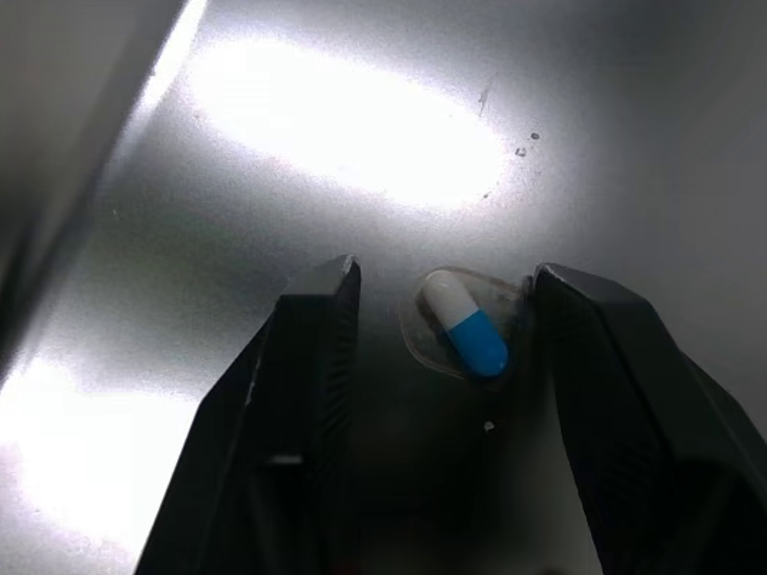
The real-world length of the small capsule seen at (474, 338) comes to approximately 0.021 m.
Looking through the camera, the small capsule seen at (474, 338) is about 0.099 m away.
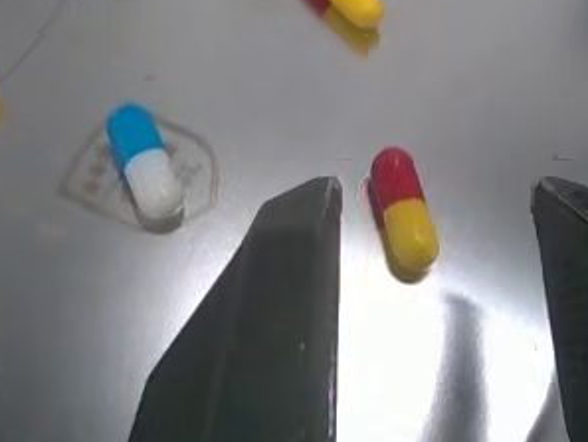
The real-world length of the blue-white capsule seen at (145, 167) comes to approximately 0.020 m.
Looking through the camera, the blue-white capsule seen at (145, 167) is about 0.119 m away.
